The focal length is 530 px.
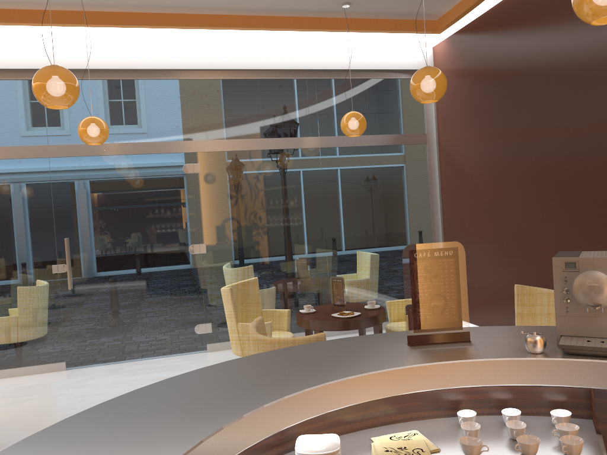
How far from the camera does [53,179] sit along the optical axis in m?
6.12

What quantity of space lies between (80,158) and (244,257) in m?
2.27

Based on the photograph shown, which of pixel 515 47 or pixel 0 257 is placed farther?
pixel 0 257

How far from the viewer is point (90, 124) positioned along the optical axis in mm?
5200

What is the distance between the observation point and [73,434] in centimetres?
146

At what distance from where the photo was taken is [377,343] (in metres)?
2.22

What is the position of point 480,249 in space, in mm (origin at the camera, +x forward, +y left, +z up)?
(6418, -2160, -271)

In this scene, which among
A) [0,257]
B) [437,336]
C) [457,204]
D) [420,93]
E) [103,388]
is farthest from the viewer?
[457,204]

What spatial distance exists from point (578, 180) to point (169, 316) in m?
4.71

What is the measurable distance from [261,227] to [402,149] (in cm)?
223

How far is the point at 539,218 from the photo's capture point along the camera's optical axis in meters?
5.30

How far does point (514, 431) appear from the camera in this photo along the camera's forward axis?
1.83 metres

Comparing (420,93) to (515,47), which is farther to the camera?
(515,47)

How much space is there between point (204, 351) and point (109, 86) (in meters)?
3.42

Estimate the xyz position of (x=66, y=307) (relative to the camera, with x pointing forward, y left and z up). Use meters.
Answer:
(6.17, 2.78, -0.94)

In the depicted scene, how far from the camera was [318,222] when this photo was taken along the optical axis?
691 centimetres

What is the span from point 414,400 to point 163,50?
18.1 feet

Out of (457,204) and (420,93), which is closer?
(420,93)

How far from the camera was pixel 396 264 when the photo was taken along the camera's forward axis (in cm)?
719

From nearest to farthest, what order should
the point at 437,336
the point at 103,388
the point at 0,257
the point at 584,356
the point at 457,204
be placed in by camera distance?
the point at 584,356
the point at 437,336
the point at 103,388
the point at 0,257
the point at 457,204

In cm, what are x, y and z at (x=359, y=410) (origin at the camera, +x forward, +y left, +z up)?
(202, -22, -71)

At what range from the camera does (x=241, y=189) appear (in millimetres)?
6660

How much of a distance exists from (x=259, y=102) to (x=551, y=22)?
3.41 metres
